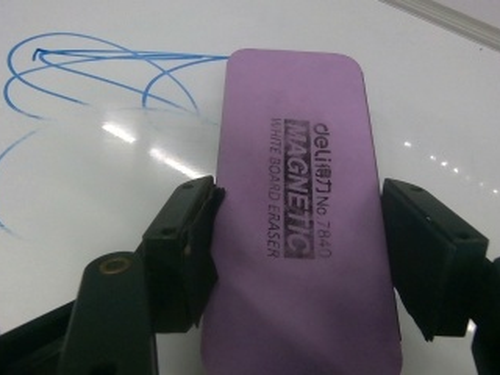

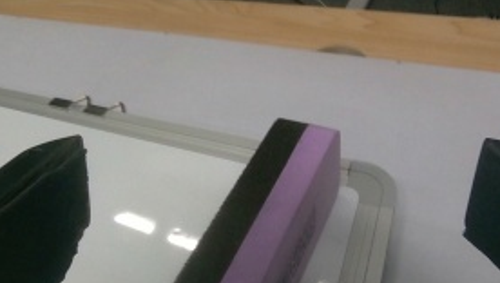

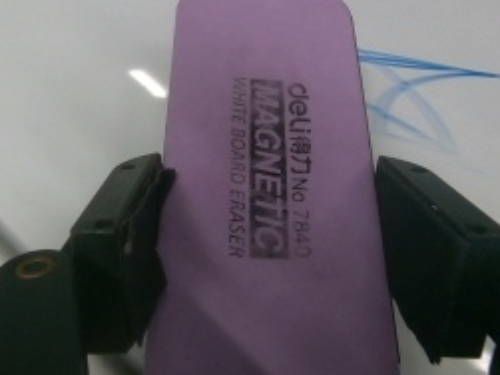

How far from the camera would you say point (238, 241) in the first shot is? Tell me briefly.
84 mm, roughly.
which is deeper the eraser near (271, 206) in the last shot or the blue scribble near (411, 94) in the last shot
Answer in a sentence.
The blue scribble is the farther one.
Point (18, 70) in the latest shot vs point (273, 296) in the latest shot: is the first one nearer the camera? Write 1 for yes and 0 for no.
0
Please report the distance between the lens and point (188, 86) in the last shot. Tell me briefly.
Approximately 96 mm.
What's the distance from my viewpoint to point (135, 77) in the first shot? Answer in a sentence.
It's about 152 mm away.
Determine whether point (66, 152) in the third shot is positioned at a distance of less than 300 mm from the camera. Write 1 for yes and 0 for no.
1
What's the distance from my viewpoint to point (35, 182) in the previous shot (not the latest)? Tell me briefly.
Around 66 mm.
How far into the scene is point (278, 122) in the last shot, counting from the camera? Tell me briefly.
94 mm, roughly.
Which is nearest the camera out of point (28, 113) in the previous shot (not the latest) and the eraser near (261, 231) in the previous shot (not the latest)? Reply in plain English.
Going with the eraser near (261, 231) in the previous shot (not the latest).
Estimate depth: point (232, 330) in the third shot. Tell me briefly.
Estimated at 80 mm.
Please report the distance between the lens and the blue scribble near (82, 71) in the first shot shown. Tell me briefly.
About 152 mm from the camera.
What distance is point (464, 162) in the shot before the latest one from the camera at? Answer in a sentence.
Its depth is about 218 mm.
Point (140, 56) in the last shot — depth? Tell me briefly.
Estimated at 147 mm.
